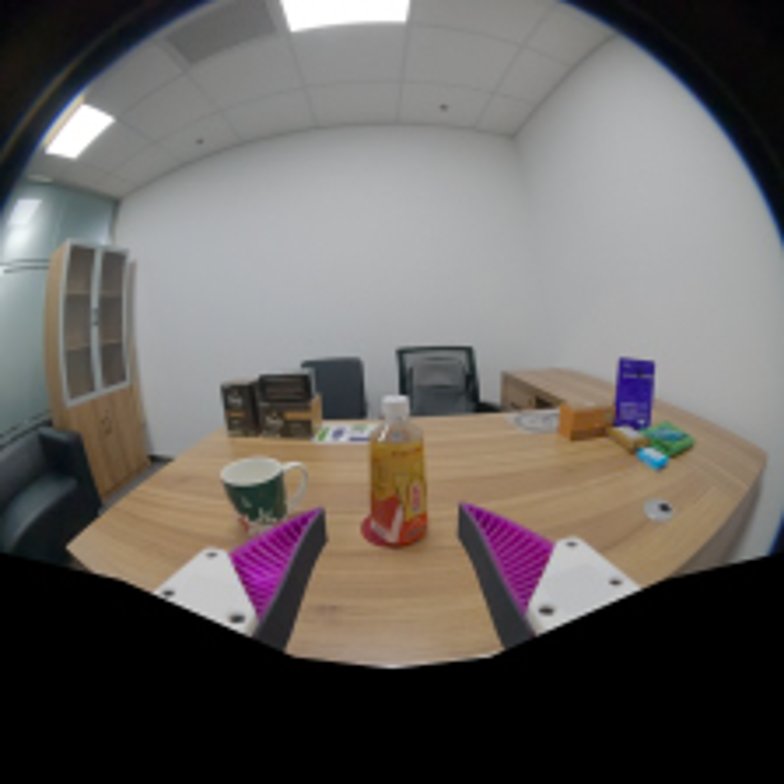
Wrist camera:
Prompt: the bottle how wide
I need it in m. Answer in a sentence.
Response: It's about 0.055 m across.

Prompt: What's the straight distance from the table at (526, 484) over to the bottle at (397, 477) in m? Tell me briefly.
Response: roughly 0.281 m

Prompt: Camera-to-green cup range in m? Tell me briefly.
Response: Maybe 0.331 m.

